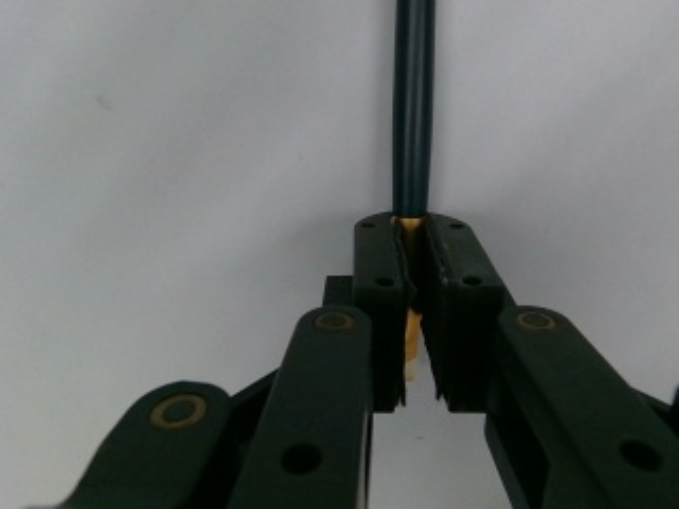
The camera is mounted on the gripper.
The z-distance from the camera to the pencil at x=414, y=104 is 3.4 in.
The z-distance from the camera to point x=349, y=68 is 3.8 in.
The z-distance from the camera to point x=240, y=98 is 4.0 in.
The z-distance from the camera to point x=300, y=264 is 4.4 in.
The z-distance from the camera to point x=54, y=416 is 5.2 in.
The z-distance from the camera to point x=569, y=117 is 3.8 in.
